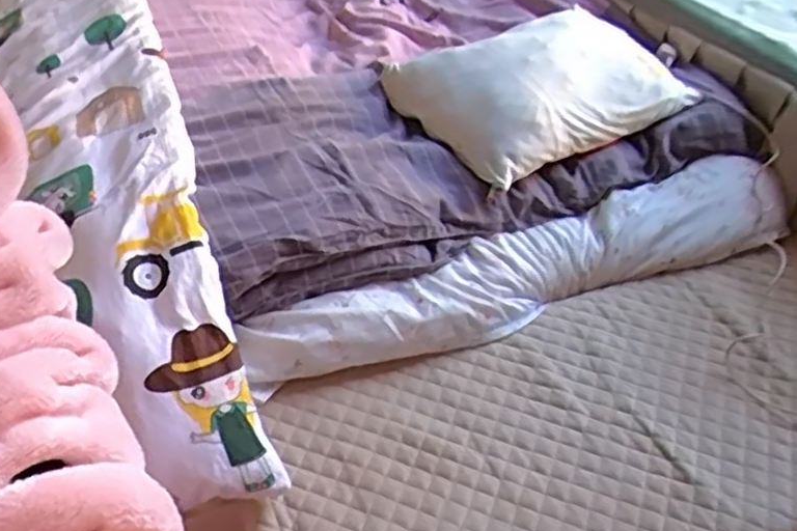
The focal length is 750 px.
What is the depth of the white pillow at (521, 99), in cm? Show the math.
Opposite edges: (380, 75), (699, 97)
Real span ~ 47.5 cm
Apparent span = sqrt((699 - 380)**2 + (97 - 75)**2) = 320 px
Distance from the camera = focal length * real span / apparent span = 750 * 47.5 / 320 = 111.3 cm
